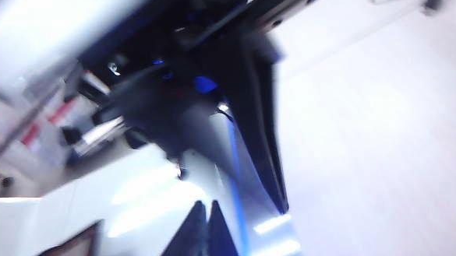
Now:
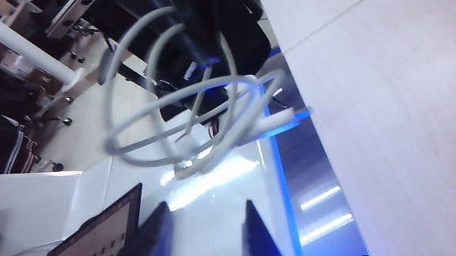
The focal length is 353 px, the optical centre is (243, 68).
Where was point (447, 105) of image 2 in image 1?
[396, 165]
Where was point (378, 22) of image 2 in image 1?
[342, 78]
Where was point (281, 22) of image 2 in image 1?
hidden
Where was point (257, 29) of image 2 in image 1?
hidden
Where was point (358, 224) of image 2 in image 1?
out of view
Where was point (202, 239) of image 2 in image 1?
out of view
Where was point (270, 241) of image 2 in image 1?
on the gripper
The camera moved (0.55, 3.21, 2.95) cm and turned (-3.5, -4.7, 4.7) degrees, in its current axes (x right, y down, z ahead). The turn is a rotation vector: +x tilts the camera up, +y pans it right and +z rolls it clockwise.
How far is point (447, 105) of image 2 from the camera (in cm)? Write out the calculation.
Match in image 1: (396, 165)
Lens distortion: small
With the camera's turn undone = (396, 165) rotated by (3.5, 4.7, -4.7) degrees = (436, 131)
Parallax in y = 131 - 105 = 26 px
Pixels from centre = 131 - 68 = 63 px
Depth = (focal length × move down - pixels from centre × move ahead) / parallax = (353 × 3.21 - 63 × 2.95) / 26 = (1133.13 - 185.85) / 26 = 947.28 / 26 = 36.4 cm
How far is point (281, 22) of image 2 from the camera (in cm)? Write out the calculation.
Match in image 1: hidden, so can't triangulate
Depth by eye ≈ 63.1 cm
